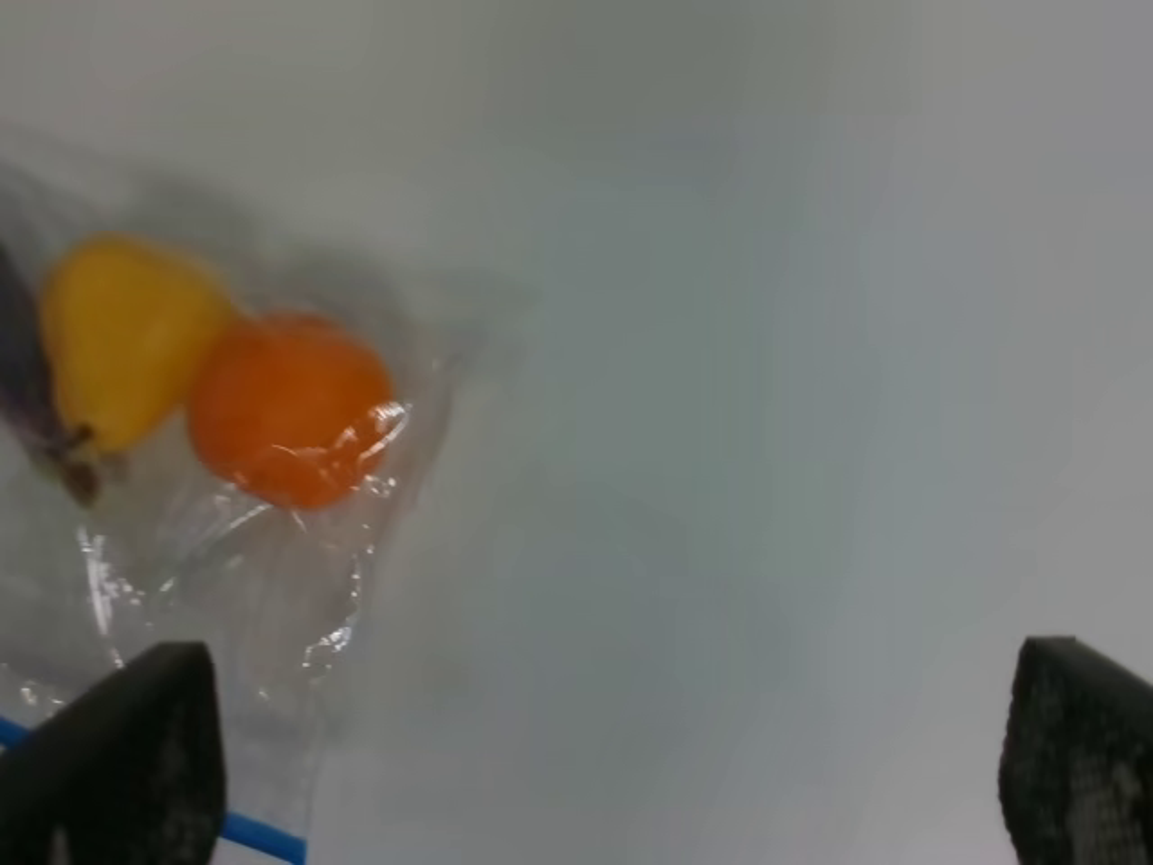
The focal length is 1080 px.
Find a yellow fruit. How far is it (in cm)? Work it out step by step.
Position in the image: (134, 316)
Endpoints: (46, 292), (190, 385)
Size in pixels = √((190 - 46)² + (385 - 292)²) = 171 px
Physical size ≈ 6.9 cm
Depth = focal length × physical size / size in pixels = 1080 × 6.9 / 171 = 43.6 cm
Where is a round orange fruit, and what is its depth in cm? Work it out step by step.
Position in the image: (294, 400)
Endpoints: (206, 364), (382, 452)
Size in pixels = √((382 - 206)² + (452 - 364)²) = 197 px
Physical size ≈ 7.6 cm
Depth = focal length × physical size / size in pixels = 1080 × 7.6 / 197 = 41.7 cm
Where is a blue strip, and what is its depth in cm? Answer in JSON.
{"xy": [258, 837], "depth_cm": 41.2}
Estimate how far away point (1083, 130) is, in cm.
47.1
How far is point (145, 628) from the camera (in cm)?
45.8
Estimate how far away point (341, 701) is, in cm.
43.5
